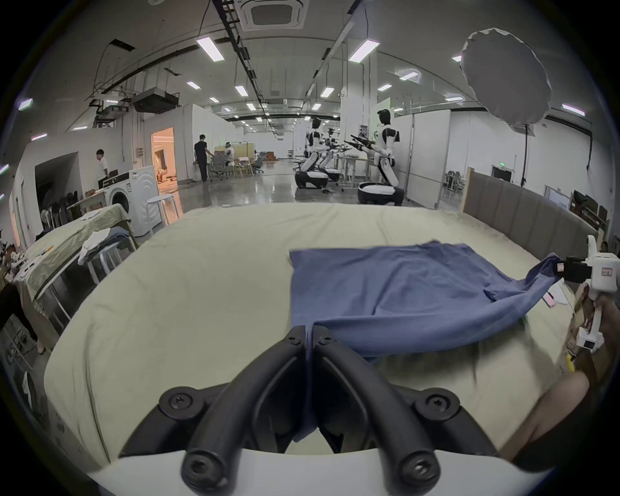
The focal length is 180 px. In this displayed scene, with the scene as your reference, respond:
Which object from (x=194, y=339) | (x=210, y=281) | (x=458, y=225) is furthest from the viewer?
(x=458, y=225)

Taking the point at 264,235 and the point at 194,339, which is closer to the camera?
the point at 194,339

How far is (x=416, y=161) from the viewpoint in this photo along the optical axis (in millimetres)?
2862

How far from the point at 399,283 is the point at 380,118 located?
283.4cm

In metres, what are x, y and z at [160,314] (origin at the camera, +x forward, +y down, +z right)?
(0.276, 0.133, -0.305)

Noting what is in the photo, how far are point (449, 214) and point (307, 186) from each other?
3294 mm

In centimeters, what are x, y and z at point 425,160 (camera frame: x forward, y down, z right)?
(260.5, -156.1, 204.6)

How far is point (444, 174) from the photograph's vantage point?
226.6 centimetres

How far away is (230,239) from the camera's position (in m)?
0.584

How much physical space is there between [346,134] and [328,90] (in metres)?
2.388

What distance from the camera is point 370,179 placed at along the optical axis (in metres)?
5.010

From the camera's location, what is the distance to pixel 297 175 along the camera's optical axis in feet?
12.377

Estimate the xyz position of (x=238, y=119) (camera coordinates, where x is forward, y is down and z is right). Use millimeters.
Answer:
(6305, -5620, -3121)

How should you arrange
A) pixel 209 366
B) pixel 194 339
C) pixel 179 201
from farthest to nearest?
pixel 179 201 > pixel 194 339 > pixel 209 366

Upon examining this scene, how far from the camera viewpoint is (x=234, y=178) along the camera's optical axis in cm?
601.8

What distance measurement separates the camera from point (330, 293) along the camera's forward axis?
35.7 centimetres

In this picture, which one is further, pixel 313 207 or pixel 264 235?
pixel 313 207

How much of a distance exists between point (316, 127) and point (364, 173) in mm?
2353

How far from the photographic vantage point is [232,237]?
599 mm

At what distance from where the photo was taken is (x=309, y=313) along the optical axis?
31.2 cm

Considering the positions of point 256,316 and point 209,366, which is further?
point 256,316

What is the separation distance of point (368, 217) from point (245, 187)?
14.103 ft

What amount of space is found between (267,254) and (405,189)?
3.759m
